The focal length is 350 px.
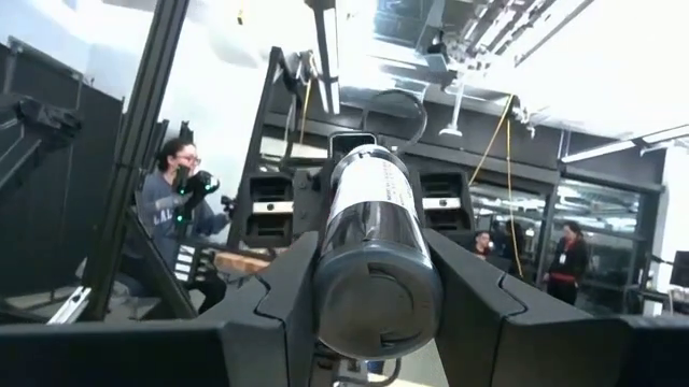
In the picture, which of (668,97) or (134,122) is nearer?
(134,122)

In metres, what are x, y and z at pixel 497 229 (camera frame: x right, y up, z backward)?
(1.844, -0.469, -4.149)

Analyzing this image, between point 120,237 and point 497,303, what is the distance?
59.6 cm

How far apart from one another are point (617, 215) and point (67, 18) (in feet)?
20.012

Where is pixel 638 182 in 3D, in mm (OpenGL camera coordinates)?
(3481, 94, -4057)

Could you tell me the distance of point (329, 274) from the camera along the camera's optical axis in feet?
0.264

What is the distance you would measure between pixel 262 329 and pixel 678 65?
387.2 cm

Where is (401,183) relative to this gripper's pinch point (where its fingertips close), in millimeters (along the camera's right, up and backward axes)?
(9, 21, -10)

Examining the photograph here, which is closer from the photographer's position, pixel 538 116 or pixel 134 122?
pixel 134 122

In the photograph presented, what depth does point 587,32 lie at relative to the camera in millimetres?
2573

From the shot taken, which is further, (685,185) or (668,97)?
(685,185)

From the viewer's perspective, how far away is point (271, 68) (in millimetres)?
1794

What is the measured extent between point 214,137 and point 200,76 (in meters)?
0.598

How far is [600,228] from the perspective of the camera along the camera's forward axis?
418.2cm

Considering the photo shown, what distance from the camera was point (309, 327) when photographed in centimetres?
8.4

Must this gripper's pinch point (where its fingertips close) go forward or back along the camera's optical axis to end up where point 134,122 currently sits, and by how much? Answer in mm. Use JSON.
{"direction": "forward", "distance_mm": 427}

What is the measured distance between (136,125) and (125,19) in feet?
11.705

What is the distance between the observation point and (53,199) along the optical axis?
263.0 centimetres

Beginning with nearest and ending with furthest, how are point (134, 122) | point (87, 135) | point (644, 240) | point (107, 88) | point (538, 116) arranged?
point (134, 122) < point (87, 135) < point (107, 88) < point (538, 116) < point (644, 240)

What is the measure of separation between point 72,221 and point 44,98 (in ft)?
3.187

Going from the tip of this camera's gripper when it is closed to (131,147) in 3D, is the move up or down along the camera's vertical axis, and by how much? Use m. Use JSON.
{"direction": "up", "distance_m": 0.084}

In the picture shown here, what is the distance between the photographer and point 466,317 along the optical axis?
72 mm

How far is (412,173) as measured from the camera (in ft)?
0.933

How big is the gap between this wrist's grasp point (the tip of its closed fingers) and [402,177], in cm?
3.0

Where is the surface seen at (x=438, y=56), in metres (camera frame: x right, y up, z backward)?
(0.749, 1.053, -2.731)

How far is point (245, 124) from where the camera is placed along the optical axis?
3.388 metres

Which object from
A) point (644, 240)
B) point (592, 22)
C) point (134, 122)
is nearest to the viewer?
point (134, 122)
